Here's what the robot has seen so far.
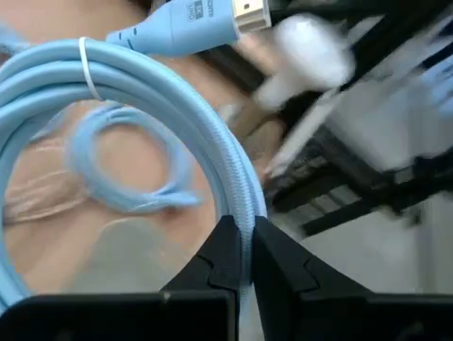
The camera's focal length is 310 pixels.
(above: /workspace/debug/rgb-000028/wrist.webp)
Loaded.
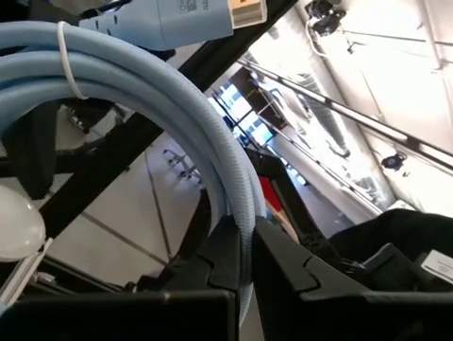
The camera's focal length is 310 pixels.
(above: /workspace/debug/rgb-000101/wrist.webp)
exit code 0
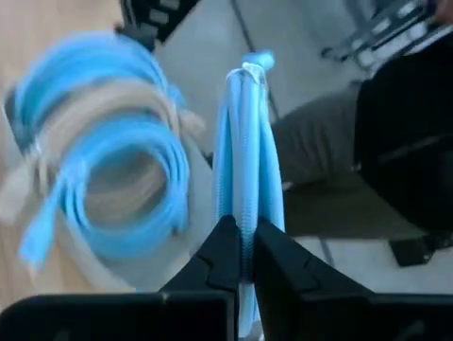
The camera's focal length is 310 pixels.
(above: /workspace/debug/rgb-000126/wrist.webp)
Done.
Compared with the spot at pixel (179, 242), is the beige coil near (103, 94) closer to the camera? yes
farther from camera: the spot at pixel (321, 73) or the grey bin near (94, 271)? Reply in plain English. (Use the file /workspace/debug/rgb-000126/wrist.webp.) That's the spot at pixel (321, 73).
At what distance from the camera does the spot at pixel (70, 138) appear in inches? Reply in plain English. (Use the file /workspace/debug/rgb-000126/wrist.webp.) I'd estimate 8.8 in.
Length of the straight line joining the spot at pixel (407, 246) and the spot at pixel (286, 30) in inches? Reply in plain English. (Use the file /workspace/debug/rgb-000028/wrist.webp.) They're about 88.8 in apart.
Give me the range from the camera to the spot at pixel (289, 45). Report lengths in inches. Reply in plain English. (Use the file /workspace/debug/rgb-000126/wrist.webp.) Maybe 117.2 in.
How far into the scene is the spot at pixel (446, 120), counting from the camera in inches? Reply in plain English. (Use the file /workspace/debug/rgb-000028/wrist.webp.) I'd estimate 150.1 in.
